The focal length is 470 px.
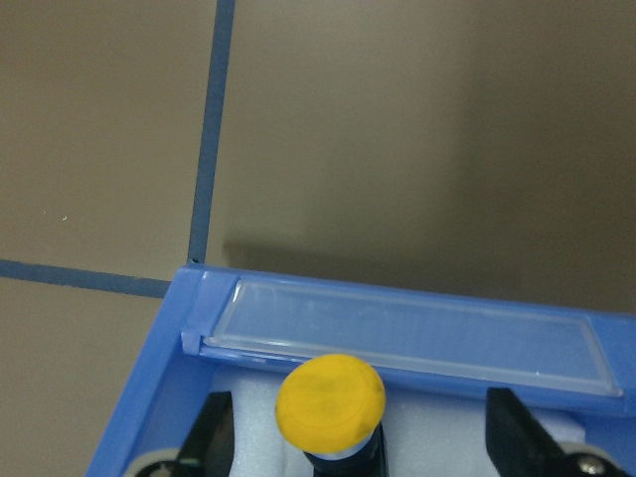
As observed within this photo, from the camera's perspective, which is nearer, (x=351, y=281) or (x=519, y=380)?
(x=519, y=380)

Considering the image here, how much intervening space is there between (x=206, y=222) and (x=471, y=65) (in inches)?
6.27

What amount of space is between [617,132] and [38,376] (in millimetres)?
339

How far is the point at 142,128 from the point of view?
249mm

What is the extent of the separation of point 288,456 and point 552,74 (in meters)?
0.230

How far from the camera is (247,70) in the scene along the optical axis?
241 mm

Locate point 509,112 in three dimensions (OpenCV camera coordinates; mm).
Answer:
(92, -63, 232)

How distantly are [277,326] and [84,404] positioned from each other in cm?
15.6

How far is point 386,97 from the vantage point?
0.236 m

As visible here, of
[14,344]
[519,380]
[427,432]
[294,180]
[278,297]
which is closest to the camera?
[519,380]

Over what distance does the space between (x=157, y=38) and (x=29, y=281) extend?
15.4 centimetres

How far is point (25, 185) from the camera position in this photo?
257mm

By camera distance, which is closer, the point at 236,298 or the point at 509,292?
the point at 236,298

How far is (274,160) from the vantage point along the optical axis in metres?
0.244

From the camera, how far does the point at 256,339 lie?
180mm

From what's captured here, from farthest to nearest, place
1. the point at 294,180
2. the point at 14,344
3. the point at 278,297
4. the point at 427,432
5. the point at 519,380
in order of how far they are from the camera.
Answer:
the point at 14,344 > the point at 294,180 > the point at 427,432 > the point at 278,297 > the point at 519,380

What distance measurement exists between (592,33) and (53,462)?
374mm

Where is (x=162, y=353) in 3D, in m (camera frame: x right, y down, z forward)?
(-0.062, 0.043, 0.175)

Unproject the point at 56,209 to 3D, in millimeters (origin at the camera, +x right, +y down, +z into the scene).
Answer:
(-150, -17, 257)

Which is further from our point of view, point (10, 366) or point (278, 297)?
point (10, 366)

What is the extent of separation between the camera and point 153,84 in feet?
0.808

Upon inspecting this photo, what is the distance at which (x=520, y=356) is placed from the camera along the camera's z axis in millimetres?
177

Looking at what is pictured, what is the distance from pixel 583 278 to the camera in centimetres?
23.5
